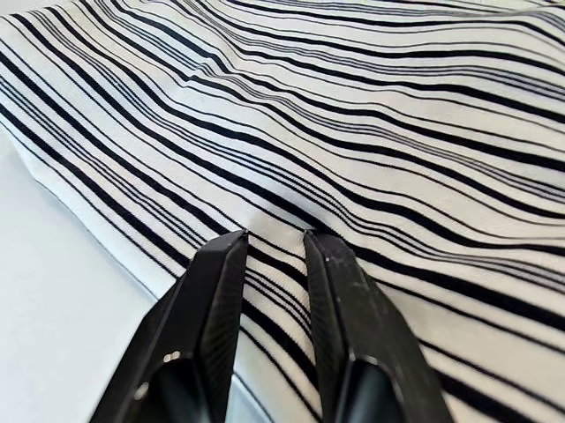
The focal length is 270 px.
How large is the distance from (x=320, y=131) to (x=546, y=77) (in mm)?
85

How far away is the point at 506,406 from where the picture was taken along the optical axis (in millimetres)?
62

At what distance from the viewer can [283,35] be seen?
0.141m

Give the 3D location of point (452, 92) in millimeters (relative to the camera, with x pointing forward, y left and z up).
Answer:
(102, -64, 51)

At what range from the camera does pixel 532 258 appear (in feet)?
0.238

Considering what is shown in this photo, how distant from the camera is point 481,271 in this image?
0.244 ft

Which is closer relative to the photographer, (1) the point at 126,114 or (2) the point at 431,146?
(2) the point at 431,146

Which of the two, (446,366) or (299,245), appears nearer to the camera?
(446,366)

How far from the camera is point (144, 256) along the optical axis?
10.8 cm

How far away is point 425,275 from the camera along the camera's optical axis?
3.16 inches

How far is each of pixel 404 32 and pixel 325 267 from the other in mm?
119

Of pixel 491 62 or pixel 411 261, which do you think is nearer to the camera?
pixel 411 261

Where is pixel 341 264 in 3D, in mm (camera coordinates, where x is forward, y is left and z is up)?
(69, -15, -10)

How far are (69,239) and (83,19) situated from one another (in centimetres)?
16.1

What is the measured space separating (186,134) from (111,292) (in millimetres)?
78

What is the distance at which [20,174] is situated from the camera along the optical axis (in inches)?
5.58

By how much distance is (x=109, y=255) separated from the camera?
0.365 ft

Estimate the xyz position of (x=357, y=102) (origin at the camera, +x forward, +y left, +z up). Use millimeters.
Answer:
(113, -31, 52)

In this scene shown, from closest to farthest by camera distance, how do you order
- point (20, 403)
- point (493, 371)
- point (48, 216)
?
point (493, 371), point (20, 403), point (48, 216)

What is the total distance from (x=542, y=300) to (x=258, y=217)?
0.088 metres

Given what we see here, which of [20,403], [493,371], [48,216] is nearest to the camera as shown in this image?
[493,371]

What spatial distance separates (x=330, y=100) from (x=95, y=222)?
0.116 metres

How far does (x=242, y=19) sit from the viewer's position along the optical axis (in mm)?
157
